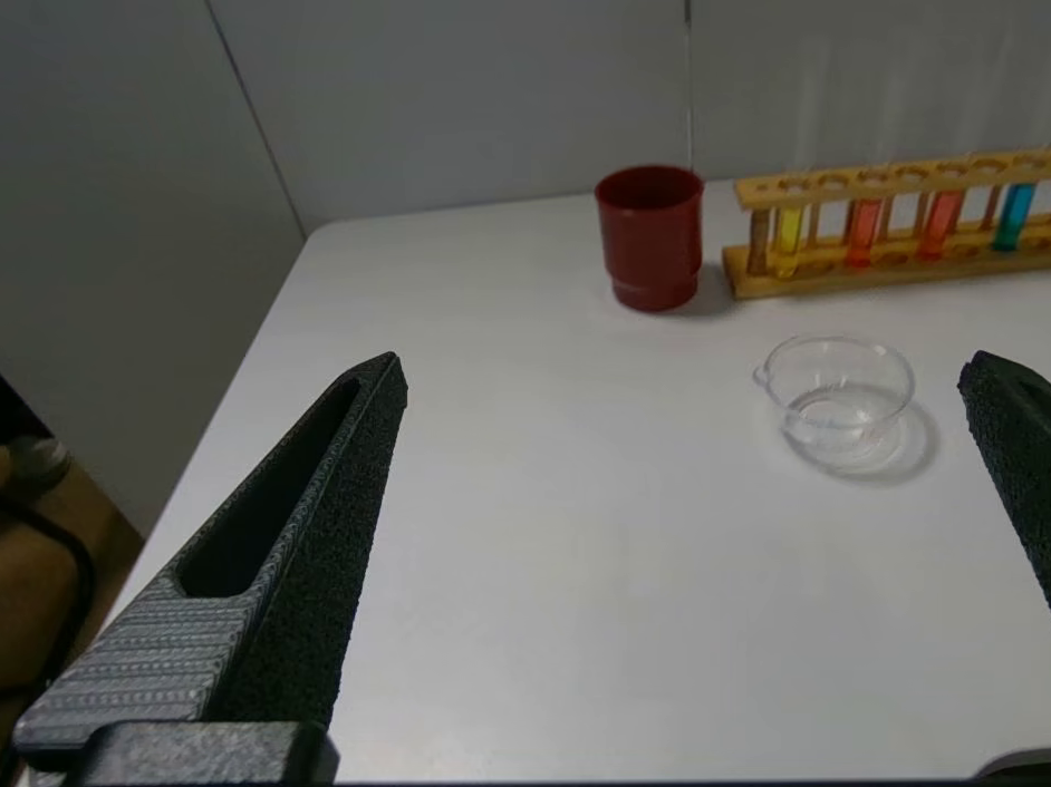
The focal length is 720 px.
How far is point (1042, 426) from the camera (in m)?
0.101
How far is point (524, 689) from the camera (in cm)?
34.0
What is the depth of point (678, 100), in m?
0.681
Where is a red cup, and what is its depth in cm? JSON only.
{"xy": [665, 226], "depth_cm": 51.2}
